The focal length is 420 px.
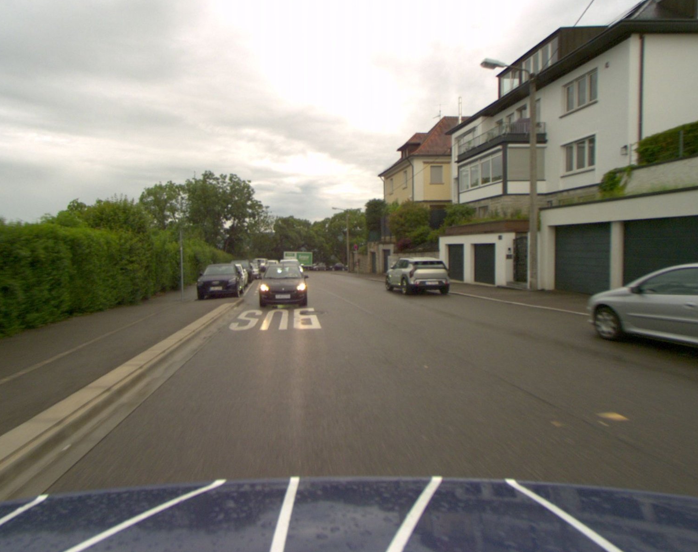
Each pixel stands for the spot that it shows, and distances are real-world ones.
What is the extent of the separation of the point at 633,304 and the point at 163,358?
759 cm

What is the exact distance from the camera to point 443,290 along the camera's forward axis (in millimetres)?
17540

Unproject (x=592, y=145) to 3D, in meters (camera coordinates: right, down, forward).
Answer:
(13.64, -7.44, 25.93)

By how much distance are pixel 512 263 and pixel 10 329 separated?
713 inches

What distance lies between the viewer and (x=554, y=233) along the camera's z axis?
653 inches

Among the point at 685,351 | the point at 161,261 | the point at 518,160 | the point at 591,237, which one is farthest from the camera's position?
the point at 518,160

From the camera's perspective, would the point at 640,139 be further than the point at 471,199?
No

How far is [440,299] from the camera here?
1700 centimetres

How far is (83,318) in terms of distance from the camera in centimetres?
1071

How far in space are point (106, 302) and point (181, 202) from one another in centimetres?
5563

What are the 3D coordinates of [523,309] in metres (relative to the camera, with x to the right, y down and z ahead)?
(5.14, 1.00, 13.56)

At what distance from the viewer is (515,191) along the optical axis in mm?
25303

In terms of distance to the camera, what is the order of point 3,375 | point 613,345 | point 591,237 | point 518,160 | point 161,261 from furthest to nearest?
point 518,160 > point 161,261 > point 591,237 > point 613,345 > point 3,375

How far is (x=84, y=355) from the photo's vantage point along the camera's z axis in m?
6.66

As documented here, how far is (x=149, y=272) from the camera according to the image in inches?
661

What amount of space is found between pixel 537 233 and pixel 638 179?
3.72 m

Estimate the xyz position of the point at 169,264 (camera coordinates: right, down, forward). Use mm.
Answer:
(-9391, -587, 20684)

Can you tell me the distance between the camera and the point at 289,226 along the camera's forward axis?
77.8 metres

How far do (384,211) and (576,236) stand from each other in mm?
24417

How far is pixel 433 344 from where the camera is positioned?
8.48 metres

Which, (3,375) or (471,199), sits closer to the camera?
(3,375)

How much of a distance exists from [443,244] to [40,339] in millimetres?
21773

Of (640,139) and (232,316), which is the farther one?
(640,139)
